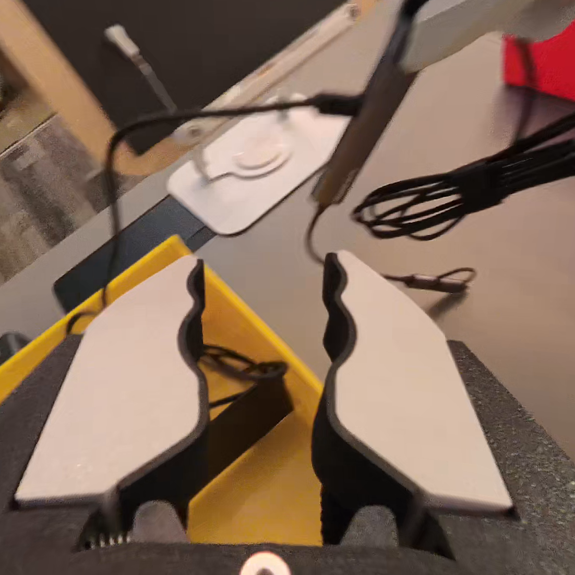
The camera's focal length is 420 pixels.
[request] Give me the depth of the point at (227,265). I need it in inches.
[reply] About 17.7 in from the camera.
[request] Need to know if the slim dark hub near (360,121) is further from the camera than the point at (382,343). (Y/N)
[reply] Y
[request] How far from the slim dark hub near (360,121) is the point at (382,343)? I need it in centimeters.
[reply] I'd say 14.7 cm.
